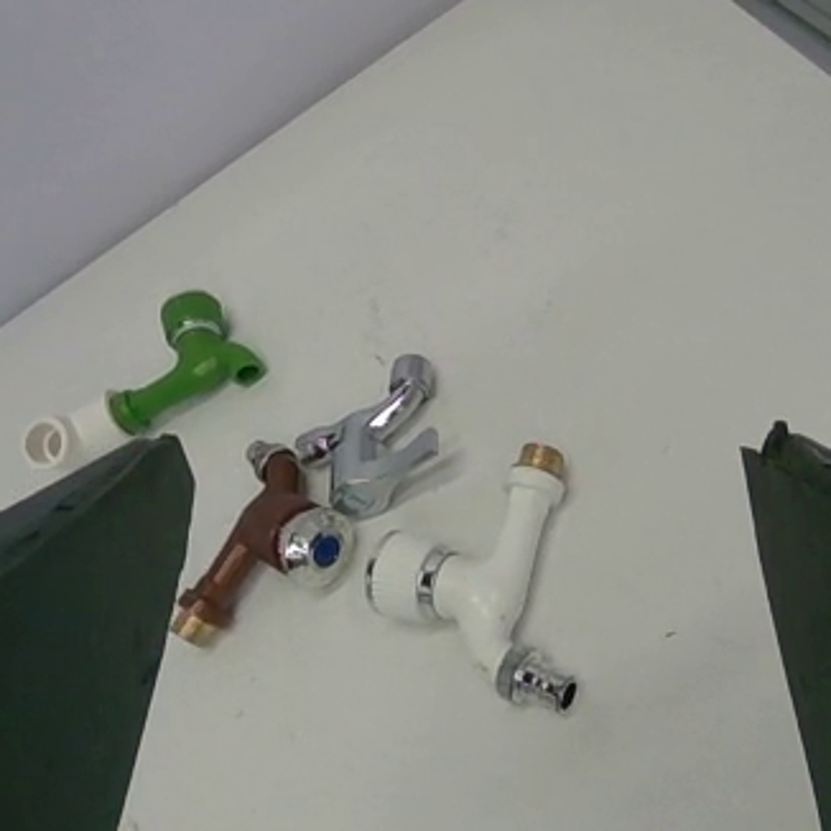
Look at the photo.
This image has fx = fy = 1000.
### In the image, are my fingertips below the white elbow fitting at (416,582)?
no

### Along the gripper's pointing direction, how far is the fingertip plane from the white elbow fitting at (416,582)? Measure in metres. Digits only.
0.107

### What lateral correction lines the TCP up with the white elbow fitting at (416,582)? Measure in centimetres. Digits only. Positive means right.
-2.3

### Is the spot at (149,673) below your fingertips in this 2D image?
yes

